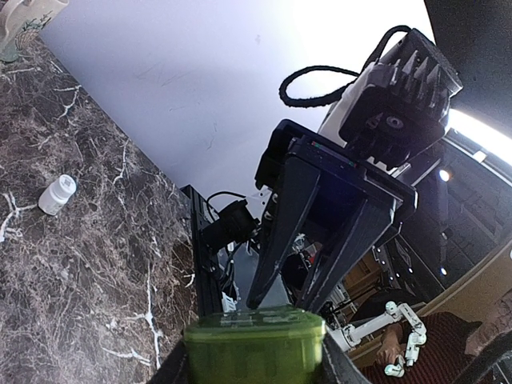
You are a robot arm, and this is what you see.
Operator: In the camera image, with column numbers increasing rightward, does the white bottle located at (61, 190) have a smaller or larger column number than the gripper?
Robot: smaller
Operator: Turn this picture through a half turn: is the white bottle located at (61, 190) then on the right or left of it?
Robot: right
